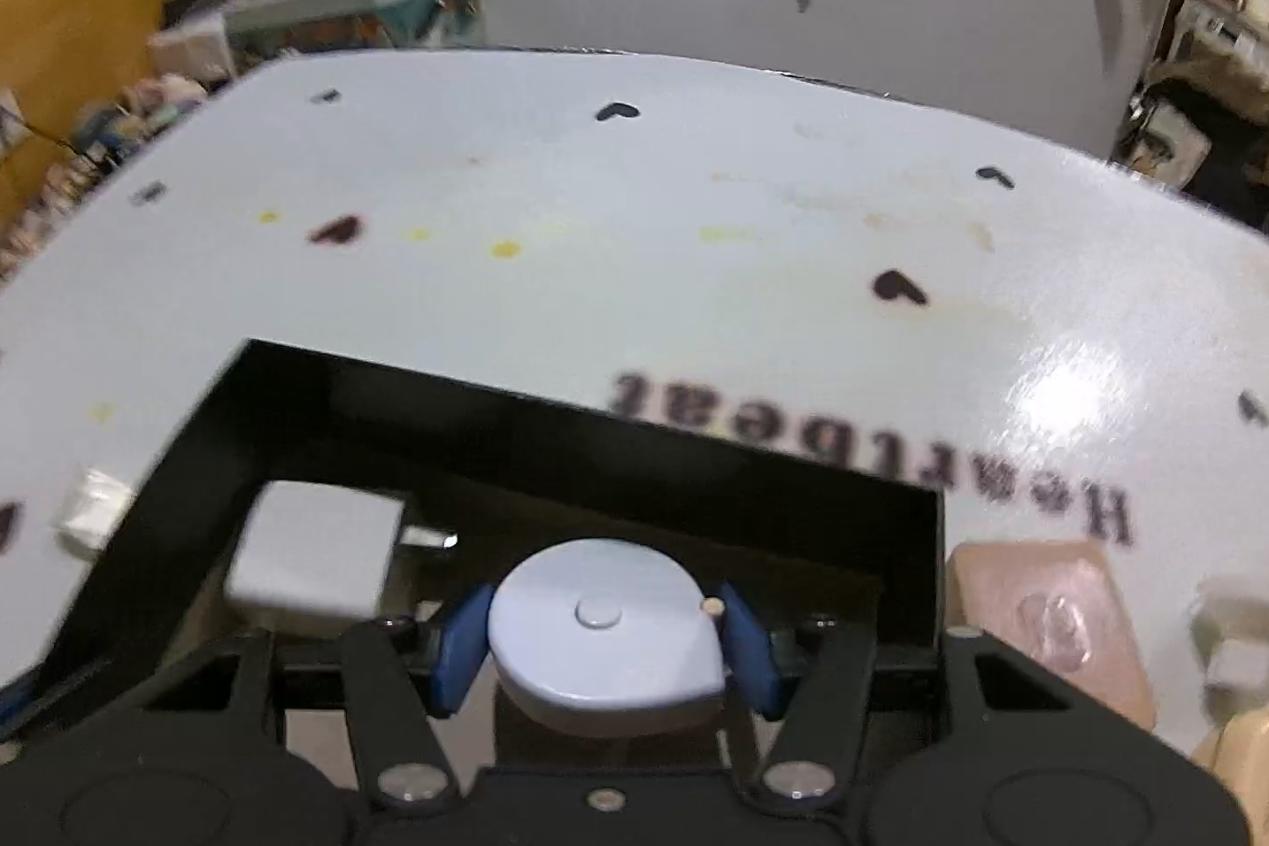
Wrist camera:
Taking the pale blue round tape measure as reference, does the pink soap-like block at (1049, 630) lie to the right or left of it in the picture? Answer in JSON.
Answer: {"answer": "right"}
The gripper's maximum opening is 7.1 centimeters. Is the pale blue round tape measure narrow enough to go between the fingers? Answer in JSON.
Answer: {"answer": true}
